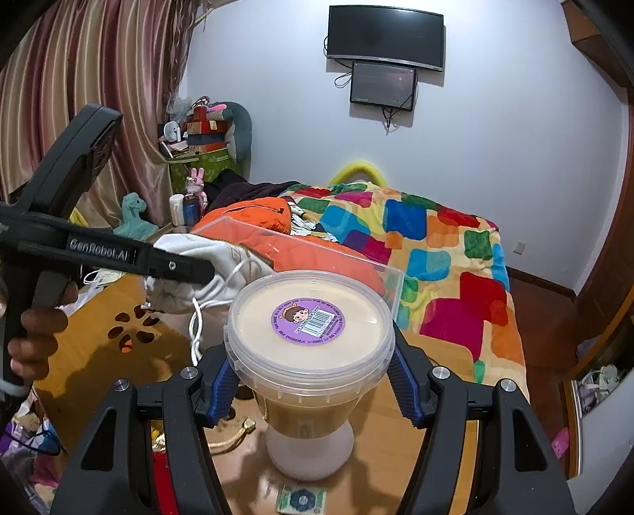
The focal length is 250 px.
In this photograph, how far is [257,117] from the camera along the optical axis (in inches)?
63.90

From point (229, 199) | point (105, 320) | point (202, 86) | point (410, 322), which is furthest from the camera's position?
point (202, 86)

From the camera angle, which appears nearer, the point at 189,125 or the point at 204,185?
the point at 204,185

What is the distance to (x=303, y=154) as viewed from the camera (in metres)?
1.680

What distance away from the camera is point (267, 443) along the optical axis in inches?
5.45

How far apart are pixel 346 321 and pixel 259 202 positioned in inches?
19.12

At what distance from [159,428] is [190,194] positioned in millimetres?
1111

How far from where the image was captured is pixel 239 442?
150 mm

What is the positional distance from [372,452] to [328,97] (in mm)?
1755

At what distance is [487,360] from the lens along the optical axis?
36.7 centimetres

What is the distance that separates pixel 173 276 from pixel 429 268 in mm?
624

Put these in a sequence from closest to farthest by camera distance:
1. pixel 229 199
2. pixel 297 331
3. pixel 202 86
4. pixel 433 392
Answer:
pixel 433 392, pixel 297 331, pixel 229 199, pixel 202 86

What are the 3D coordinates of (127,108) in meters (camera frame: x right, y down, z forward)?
(-1.360, -1.097, 1.129)

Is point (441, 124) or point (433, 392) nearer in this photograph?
point (433, 392)

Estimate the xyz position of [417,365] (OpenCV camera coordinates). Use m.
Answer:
(0.037, 0.039, 0.078)

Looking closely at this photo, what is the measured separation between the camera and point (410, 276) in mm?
619

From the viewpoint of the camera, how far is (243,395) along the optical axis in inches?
7.49

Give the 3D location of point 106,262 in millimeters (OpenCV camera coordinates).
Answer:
(-101, 2, 86)

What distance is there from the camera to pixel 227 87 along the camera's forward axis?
1.543 m

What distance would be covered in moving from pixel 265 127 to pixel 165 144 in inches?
31.92

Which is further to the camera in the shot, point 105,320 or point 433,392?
point 105,320

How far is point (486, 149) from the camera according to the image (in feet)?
3.901

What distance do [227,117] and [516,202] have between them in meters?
2.139
